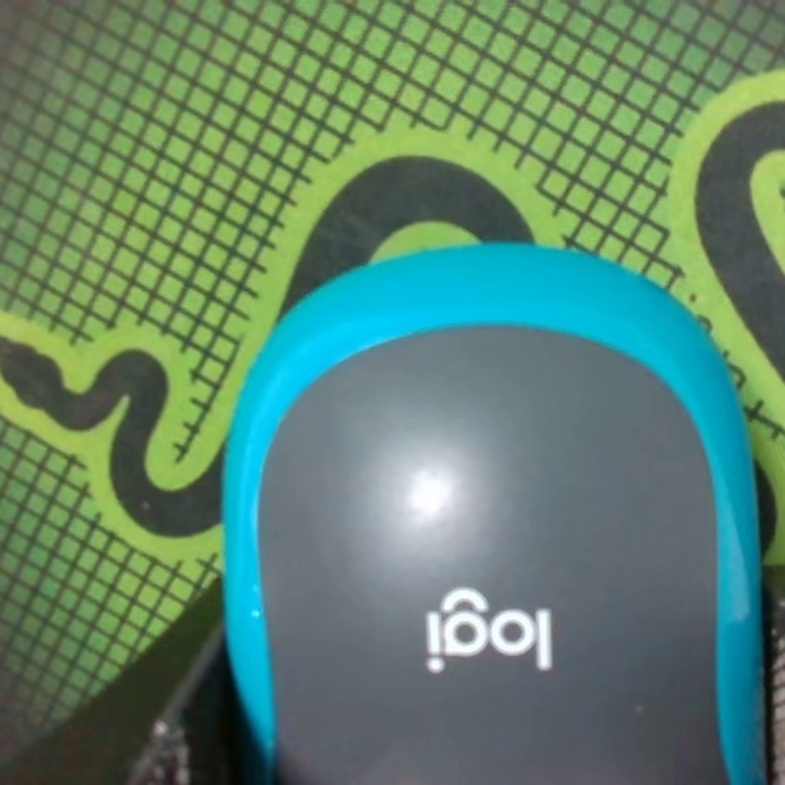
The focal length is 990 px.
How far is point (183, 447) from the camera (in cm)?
14.9
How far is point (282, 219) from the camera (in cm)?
14.0
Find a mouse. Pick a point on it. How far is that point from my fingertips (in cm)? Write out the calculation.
Where the fingertips would meet: pixel (484, 641), depth: about 12.0 cm
Mouse: pixel (496, 584), depth: about 9.7 cm
Ahead = object depth - fingertip depth = 9.7 - 12.0 = -2.3 cm
Right of the fingertips: about 0.1 cm
Down from the fingertips: about -1.1 cm
Distance = sqrt(ahead^2 + right^2 + down^2) = sqrt((-2.3)^2 + 0.1^2 + (-1.1)^2) = 2.6 cm
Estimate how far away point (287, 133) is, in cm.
13.8
